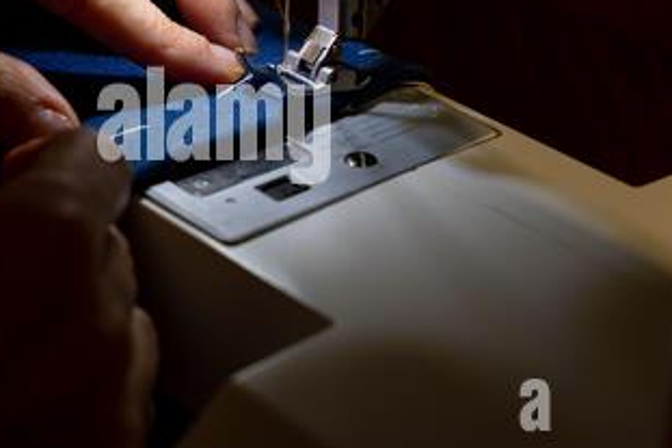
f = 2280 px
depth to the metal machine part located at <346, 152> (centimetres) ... 66.4
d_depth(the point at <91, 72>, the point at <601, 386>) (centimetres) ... 11.7
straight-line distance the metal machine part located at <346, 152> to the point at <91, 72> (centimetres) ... 8.6
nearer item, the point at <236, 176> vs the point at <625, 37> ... point at <236, 176>
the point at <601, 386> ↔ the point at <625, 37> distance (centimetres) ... 20.3
